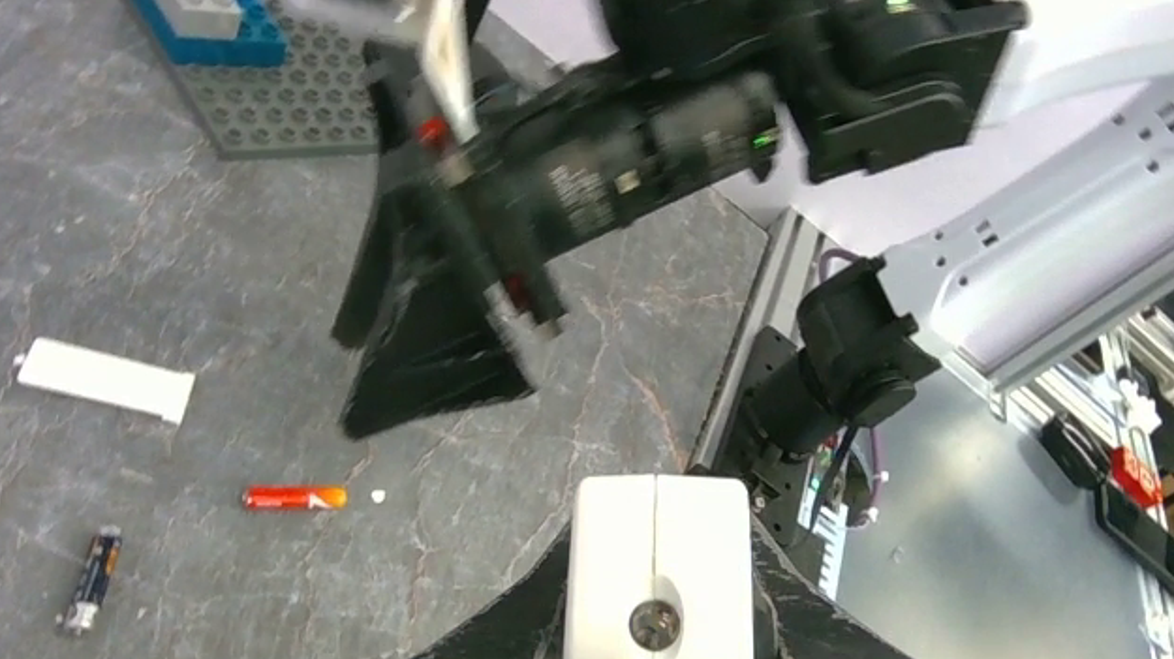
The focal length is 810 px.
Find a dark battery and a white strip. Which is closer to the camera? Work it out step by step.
Dark battery: at (91, 592), depth ≈ 30.2 cm
White strip: at (68, 370), depth ≈ 34.6 cm
Compare the depths: 30.2 < 34.6
Closer: dark battery
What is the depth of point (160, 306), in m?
0.39
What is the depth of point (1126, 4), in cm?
30.2
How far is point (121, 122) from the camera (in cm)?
42.7
